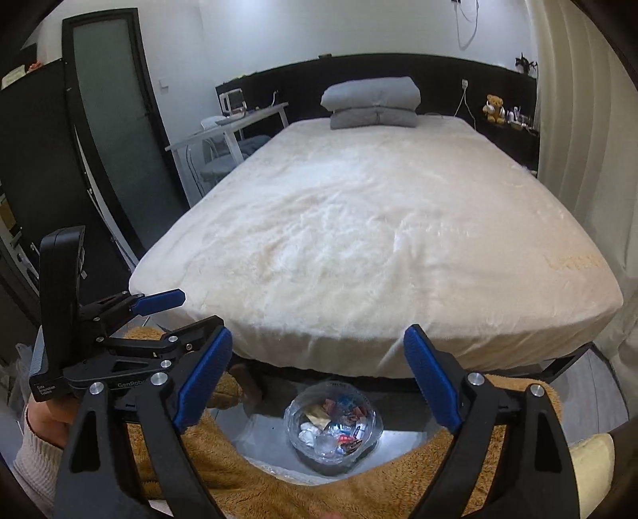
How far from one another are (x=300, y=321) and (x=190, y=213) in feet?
2.133

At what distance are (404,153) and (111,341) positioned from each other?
3.617 feet

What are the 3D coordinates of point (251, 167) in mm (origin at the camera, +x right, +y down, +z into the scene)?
(-313, -466, 1089)

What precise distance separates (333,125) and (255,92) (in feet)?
3.062

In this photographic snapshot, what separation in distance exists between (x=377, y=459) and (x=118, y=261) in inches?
61.67

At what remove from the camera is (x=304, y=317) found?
445 millimetres

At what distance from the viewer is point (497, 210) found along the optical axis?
53.2cm

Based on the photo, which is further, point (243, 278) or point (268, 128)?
point (268, 128)

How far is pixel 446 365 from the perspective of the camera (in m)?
0.085

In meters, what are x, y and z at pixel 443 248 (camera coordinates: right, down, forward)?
(0.268, -0.033, 0.469)

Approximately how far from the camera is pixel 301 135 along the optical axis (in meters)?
1.466

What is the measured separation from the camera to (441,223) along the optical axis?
53.3cm

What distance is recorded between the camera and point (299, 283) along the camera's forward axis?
49.4 cm

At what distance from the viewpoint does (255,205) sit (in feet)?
2.455

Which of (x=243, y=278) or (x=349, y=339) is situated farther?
(x=243, y=278)

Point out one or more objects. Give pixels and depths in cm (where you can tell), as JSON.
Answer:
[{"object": "dark door", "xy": [112, 132]}, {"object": "white desk", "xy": [235, 124], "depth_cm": 119.2}, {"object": "cream fleece cover", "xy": [379, 224], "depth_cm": 57.1}]

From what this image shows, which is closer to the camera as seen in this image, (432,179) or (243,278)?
(243,278)

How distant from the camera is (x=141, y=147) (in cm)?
122.4
